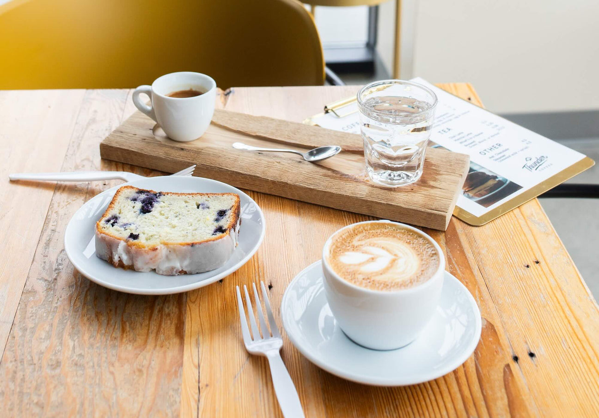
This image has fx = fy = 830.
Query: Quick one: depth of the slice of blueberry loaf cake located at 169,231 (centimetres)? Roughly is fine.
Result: 70 centimetres
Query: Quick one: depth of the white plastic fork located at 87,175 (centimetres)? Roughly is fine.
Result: 82 centimetres
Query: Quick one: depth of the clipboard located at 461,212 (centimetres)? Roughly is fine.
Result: 77 centimetres
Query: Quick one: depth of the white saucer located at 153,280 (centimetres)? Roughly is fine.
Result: 67 centimetres
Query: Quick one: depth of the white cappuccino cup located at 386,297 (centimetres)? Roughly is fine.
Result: 56 centimetres
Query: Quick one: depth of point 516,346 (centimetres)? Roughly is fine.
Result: 62 centimetres
